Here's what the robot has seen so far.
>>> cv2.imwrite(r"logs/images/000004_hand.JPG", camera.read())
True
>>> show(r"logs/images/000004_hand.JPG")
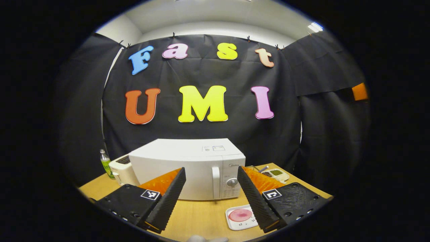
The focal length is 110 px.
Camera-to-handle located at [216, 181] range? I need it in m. approximately 0.277 metres
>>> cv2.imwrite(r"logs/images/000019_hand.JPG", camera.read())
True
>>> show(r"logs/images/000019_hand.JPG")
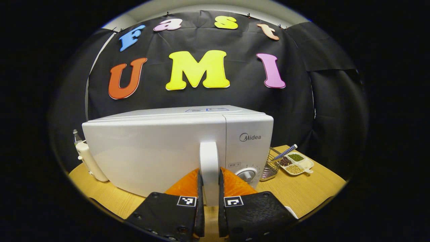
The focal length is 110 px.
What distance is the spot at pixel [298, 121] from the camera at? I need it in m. approximately 0.612 metres
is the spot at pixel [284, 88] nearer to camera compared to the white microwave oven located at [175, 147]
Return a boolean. false
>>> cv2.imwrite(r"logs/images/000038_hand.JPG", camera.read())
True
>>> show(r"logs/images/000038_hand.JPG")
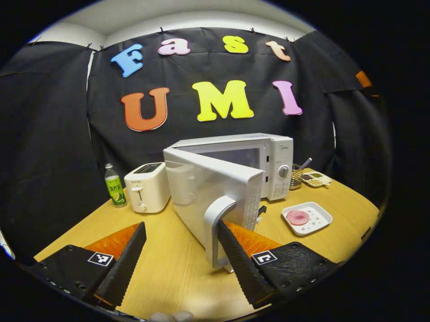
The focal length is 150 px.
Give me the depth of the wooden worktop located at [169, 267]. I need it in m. approximately 0.208 metres
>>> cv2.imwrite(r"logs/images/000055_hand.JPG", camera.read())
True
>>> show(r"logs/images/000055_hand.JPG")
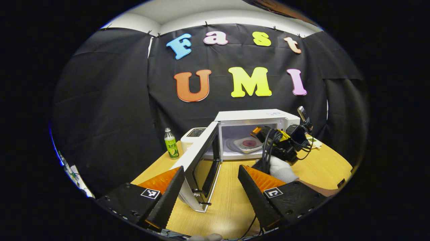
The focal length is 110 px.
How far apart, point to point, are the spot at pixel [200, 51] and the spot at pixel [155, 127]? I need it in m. approximately 0.854 metres
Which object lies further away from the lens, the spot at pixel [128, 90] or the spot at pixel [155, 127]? the spot at pixel [155, 127]
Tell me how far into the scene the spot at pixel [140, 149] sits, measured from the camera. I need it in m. approximately 0.698 metres
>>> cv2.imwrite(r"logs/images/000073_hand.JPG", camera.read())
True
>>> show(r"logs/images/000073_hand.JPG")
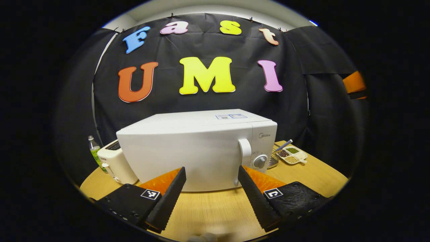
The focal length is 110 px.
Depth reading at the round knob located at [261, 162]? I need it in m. approximately 0.252 metres
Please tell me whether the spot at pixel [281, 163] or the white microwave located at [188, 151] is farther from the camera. the spot at pixel [281, 163]
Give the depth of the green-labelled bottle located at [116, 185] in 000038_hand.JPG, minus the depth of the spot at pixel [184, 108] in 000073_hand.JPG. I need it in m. -0.182 metres
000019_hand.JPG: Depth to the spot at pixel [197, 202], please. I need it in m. approximately 0.061 metres
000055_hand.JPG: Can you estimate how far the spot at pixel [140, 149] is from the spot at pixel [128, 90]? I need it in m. approximately 0.537 metres
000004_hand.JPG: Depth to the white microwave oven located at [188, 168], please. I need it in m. approximately 0.277 metres
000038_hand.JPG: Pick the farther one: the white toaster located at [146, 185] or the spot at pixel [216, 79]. the spot at pixel [216, 79]
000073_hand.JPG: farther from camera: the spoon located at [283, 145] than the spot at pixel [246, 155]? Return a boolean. true
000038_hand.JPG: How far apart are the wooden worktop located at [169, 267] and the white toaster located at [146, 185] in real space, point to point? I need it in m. approximately 0.290 metres
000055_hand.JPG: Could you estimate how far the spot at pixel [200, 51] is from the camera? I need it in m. approximately 0.740 metres
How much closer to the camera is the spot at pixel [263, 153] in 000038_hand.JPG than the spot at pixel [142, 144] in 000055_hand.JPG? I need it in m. 0.266 metres
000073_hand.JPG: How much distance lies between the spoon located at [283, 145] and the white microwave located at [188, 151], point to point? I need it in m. approximately 0.354 metres
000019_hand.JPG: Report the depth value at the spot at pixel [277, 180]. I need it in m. approximately 0.264 metres
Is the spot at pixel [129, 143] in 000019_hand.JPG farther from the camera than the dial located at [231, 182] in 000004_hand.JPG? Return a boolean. false
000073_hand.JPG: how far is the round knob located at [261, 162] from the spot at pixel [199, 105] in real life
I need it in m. approximately 0.494 metres
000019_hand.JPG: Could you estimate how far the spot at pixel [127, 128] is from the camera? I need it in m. approximately 0.116 metres
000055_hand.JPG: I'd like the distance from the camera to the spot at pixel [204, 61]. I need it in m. approximately 0.765 metres
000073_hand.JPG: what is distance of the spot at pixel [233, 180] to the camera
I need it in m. approximately 0.260 metres
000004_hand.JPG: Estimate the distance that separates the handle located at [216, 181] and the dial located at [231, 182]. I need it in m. approximately 0.065 metres
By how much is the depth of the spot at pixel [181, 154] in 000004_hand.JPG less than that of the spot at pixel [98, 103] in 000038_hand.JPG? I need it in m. 0.289 metres
